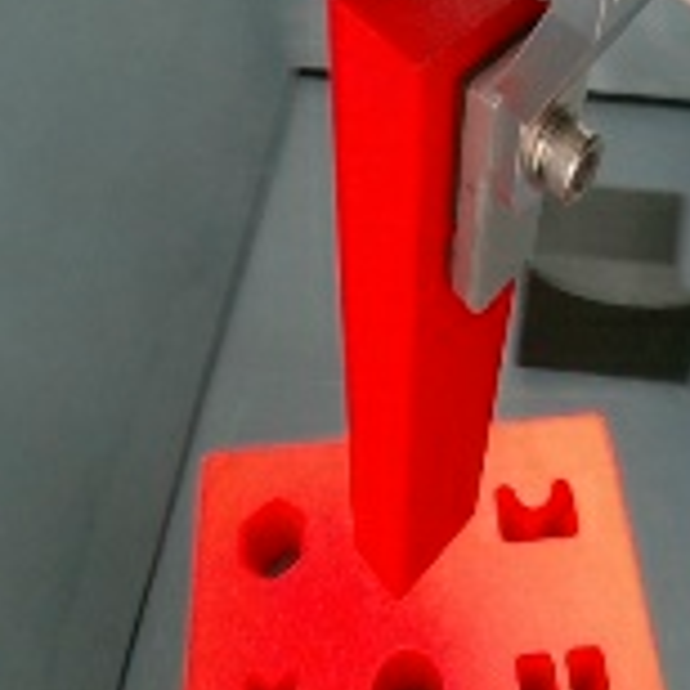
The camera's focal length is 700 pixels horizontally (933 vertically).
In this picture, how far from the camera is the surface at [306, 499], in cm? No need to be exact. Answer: 39
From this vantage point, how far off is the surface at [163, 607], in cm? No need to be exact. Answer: 42
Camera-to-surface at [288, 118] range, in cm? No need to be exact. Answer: 62
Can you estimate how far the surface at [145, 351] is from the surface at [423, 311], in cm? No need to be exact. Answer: 34
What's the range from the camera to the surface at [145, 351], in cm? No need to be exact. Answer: 46
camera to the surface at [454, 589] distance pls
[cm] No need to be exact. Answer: 35
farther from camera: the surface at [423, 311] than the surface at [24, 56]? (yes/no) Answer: No.
